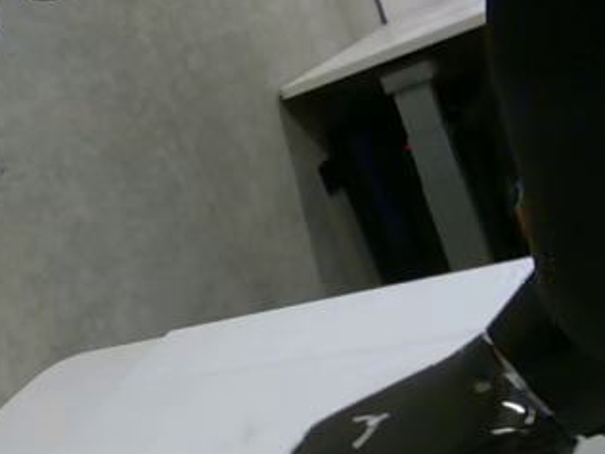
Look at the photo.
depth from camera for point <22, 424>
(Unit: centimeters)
73.9 cm.

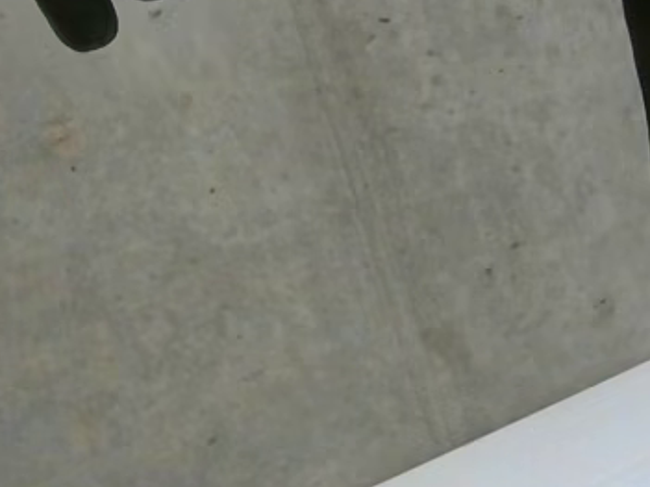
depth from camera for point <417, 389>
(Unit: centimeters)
72.5 cm.

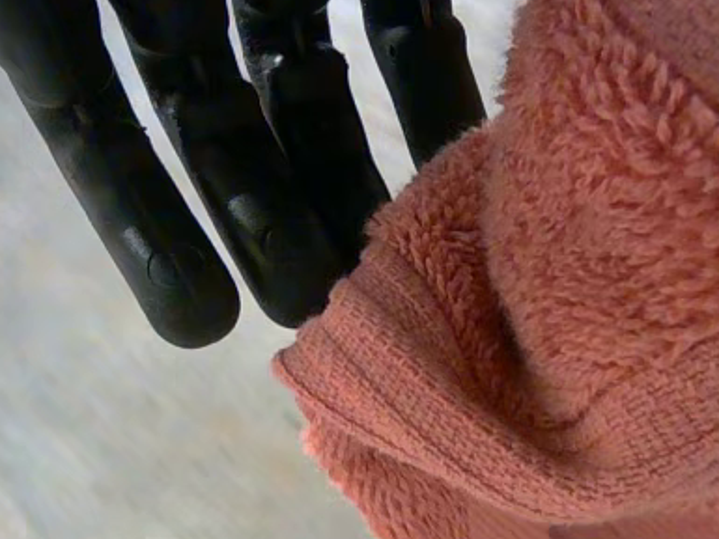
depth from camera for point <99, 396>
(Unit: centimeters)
67.7 cm.

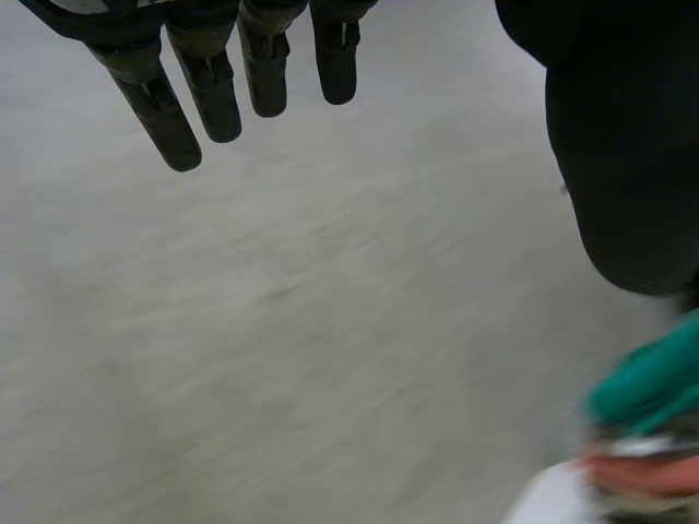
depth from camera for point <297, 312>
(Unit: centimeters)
77.5 cm.

